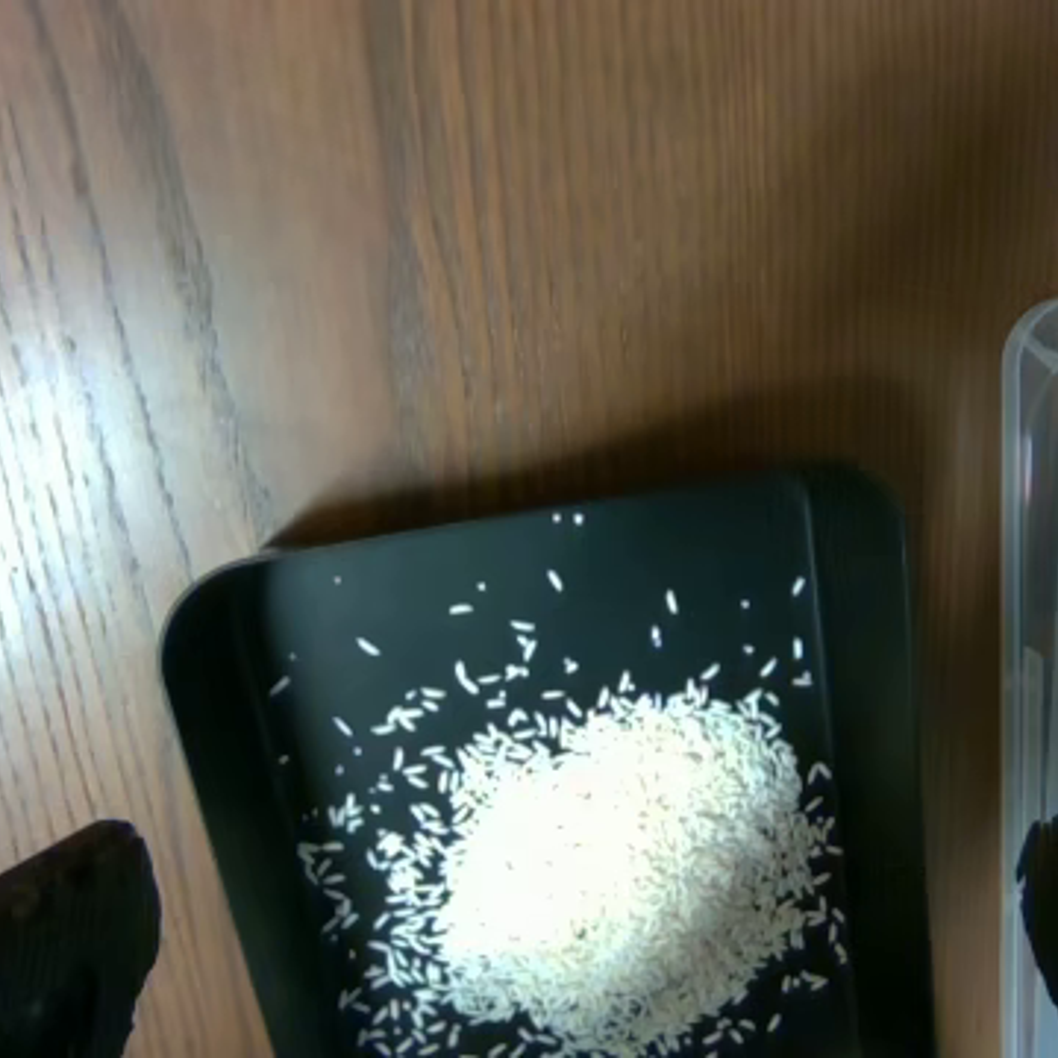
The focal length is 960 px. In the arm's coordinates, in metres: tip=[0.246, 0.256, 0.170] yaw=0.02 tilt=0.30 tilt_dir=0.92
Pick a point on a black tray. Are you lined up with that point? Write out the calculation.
Black tray: at (715, 545)
Going straight down, the gripper lands at: (459, 508)
Gap right in the picture ≈ 0.074 m
Gap up in the picture ≈ -0.012 m
Picture right, in the arm's axes = (cos(yaw), sin(yaw)) = (cos(0.02), sin(0.02)) = (1.000, 0.020)
Picture up, in the arm's axes = (-sin(yaw), cos(yaw)) = (-0.020, 1.000)
Move = gap right × picture right + gap up × picture up = 0.074 × (1.000, 0.020) + (-0.012) × (-0.020, 1.000) = (0.074, -0.011) m
Goal = tip + move = (0.246, 0.256) + (0.074, -0.011) = (0.320, 0.245) m
Length of the move = √(0.074² + (-0.011)²) = 0.075 m
Lined up (within 0.02 m)? 0.075 ≥ 0.02, so no
